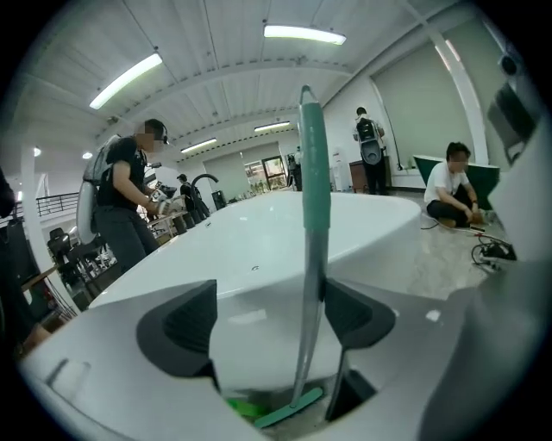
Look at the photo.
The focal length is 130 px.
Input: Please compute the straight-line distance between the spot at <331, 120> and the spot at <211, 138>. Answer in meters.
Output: Straight line: 3.671 meters.
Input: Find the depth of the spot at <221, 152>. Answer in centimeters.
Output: I'd say 441.2 centimeters.
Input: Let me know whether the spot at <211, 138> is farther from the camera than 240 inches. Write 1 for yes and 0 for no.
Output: 0
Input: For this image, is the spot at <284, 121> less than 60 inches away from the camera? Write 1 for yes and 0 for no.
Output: 0
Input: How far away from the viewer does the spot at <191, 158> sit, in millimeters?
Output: Approximately 4253 millimeters.
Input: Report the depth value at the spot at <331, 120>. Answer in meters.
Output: Its depth is about 2.971 meters.
